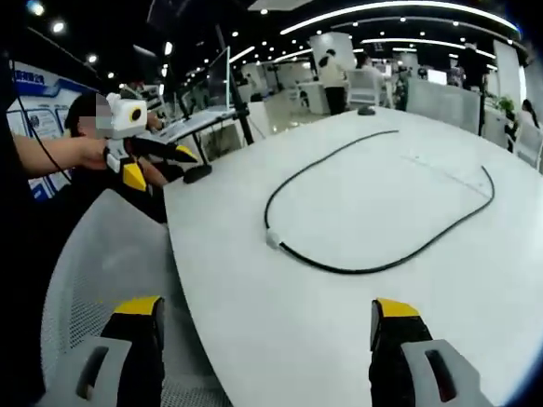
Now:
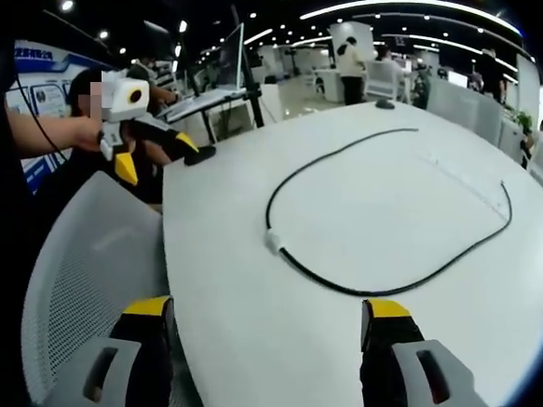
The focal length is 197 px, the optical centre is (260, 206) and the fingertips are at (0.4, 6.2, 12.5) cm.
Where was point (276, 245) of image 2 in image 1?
[276, 241]
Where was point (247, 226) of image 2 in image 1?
[248, 228]
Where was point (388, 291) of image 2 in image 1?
[381, 267]
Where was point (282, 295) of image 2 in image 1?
[285, 283]
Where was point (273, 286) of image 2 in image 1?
[276, 276]
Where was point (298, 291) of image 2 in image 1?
[299, 280]
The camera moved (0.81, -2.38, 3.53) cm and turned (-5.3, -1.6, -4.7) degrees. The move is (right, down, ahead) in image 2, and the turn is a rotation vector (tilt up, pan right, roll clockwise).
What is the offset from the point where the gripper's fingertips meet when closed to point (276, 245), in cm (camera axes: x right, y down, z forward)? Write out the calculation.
Match in image 1: (276, 241)
Lens distortion: small
Without the rotation = (276, 241) rotated by (5.3, 1.6, 4.7) degrees = (279, 224)
Shift in y = 224 - 245 = -21 px
Pixels from centre = 224 - 206 = 18 px
Depth = (focal length · move down - pixels from centre · move ahead) / shift = (197 · (-2.38) - 18 · 3.53) / (-21) = (-468.86 - 63.54) / (-21) = -532.4 / (-21) = 25.4 cm
Right of the camera = (x - centre x) · depth / focal length = (276 - 260) · 25.4 / 197 = 2.1 cm
Down from the camera = (y - centre y) · depth / focal length = (245 - 206) · 25.4 / 197 = 5.0 cm
Offset = (right, down, depth) - fingertips = (2.1, 5.0, 25.4) - (0.4, 6.2, 12.5) = (1.7, -1.2, 12.9) cm
Would closing now pinch that exact spot? no
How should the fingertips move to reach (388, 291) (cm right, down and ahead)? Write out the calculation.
Match in image 1: (381, 267)
Lens distortion: too large to triangulate
Depth by eye ≈ 17.0 cm
Right of the camera ≈ 14.3 cm
Down from the camera ≈ 9.6 cm
Offset = (right, down, depth) - fingertips = (14.3, 9.6, 17.0) - (0.4, 6.2, 12.5) = (13.9, 3.4, 4.5) cm
Would closing now pinch that exact spot? no
